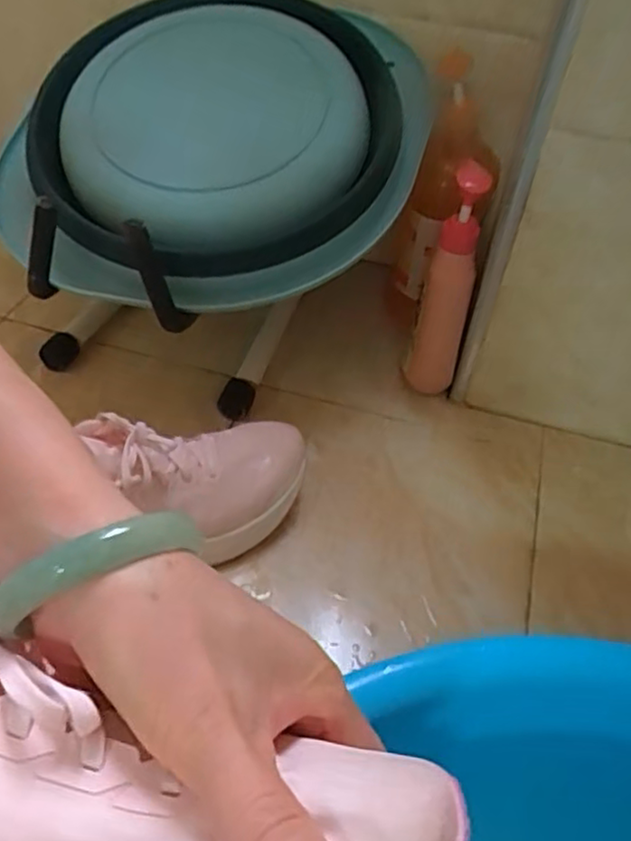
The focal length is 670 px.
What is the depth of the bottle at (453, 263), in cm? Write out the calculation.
Edge pixels: (479, 165), (422, 394)
Physical size ≈ 22.9 cm
Apparent size = √((479 − 422)² + (394 − 165)²) = 236 px
Depth = focal length × physical size ÷ apparent size = 670 × 22.9 ÷ 236 = 65.0 cm
